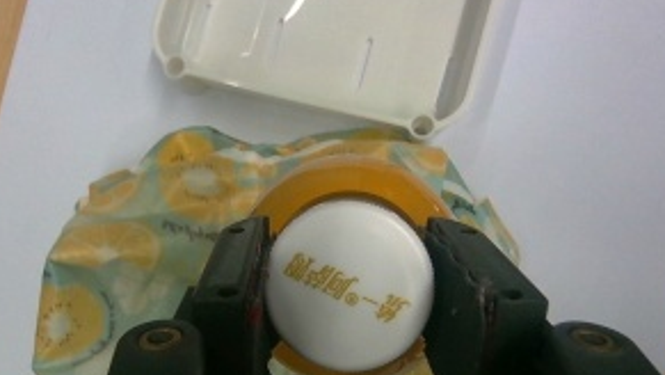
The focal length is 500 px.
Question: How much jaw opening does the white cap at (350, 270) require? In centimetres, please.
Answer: 3.0cm

